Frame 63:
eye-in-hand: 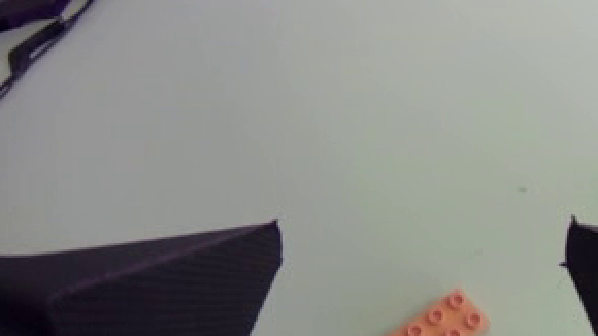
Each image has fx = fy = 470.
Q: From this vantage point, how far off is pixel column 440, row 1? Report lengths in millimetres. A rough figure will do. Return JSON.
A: {"result_mm": 468}
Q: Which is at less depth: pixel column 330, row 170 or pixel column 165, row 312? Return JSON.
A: {"result": "pixel column 165, row 312"}
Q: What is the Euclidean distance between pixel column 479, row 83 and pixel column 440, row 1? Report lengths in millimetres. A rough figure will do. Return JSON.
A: {"result_mm": 135}
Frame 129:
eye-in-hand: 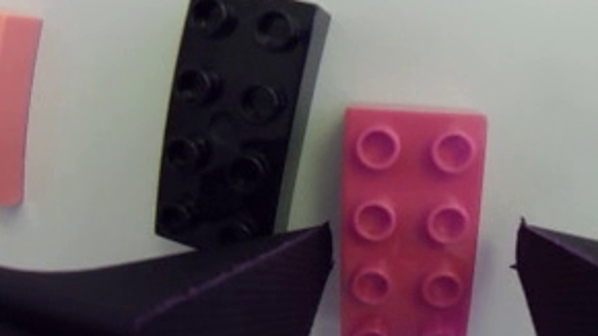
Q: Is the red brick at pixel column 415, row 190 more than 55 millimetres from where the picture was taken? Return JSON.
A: {"result": true}
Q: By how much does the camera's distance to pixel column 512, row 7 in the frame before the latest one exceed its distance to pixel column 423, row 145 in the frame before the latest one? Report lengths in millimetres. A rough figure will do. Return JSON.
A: {"result_mm": 76}
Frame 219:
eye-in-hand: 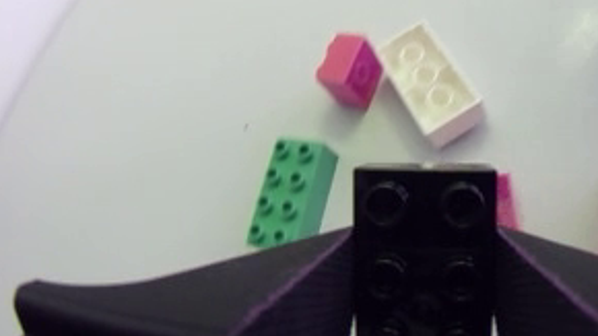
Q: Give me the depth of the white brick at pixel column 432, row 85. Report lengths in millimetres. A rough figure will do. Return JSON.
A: {"result_mm": 222}
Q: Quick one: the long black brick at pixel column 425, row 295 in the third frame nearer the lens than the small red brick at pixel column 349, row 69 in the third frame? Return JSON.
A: {"result": true}
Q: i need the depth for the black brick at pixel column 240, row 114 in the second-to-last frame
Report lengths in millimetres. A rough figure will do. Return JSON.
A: {"result_mm": 103}
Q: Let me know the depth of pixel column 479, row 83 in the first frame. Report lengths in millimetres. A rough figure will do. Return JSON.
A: {"result_mm": 386}
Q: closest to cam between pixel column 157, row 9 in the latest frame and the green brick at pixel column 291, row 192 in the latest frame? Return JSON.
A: {"result": "green brick at pixel column 291, row 192 in the latest frame"}
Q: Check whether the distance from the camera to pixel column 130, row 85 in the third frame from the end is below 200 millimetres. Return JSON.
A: {"result": false}
